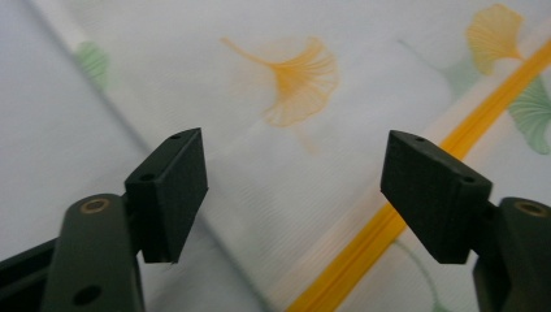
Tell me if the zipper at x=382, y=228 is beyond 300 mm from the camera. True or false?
false
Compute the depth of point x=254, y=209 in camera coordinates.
12.5 cm
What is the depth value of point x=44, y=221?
11.0 cm
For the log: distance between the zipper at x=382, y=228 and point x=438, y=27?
13.3 cm
